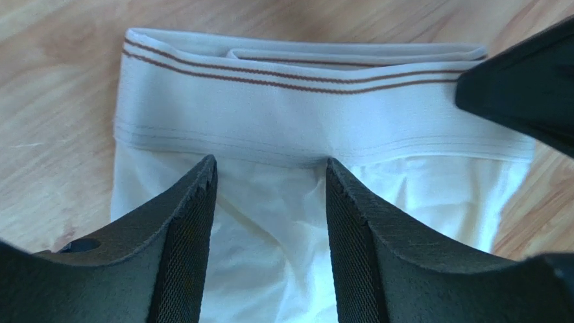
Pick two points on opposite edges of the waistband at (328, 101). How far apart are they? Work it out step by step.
Actual span: about 12.1 cm
Opposite edges: (118, 92), (457, 108)
Span in the image = sqrt((457 - 118)^2 + (108 - 92)^2) = 339 px
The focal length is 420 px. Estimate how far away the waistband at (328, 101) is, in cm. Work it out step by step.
Distance from the camera = focal length * actual span / span in the image = 420 * 12.1 / 339 = 15.0 cm
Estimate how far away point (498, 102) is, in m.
0.14
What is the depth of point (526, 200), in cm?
22.2
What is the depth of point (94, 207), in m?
0.15
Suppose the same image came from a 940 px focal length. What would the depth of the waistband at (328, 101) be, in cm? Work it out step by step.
Distance from the camera = focal length * actual span / span in the image = 940 * 12.1 / 339 = 33.6 cm
